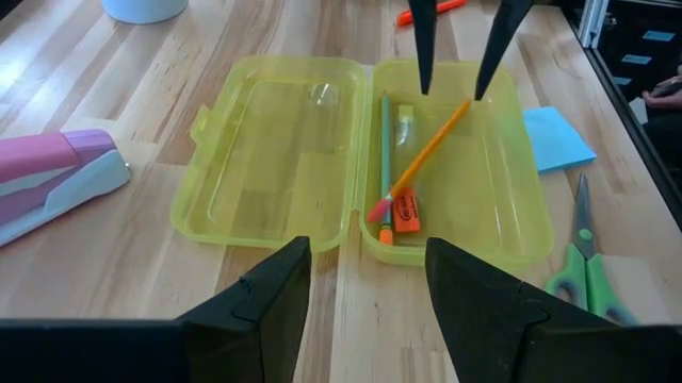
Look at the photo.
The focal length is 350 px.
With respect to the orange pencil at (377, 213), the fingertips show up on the left side of the frame.
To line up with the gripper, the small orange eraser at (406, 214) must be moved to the left in this image.
